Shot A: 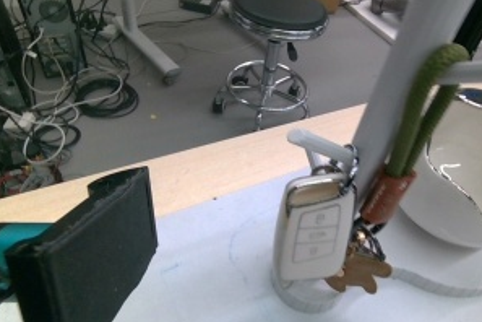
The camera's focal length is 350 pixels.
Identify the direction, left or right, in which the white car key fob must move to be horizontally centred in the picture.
left
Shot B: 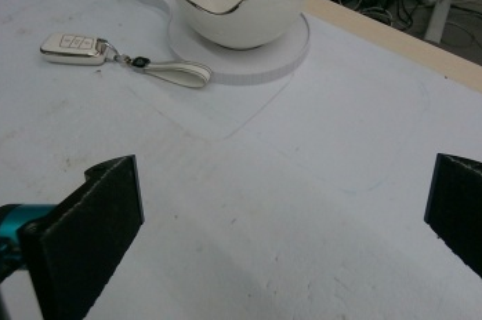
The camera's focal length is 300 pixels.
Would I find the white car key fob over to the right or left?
left
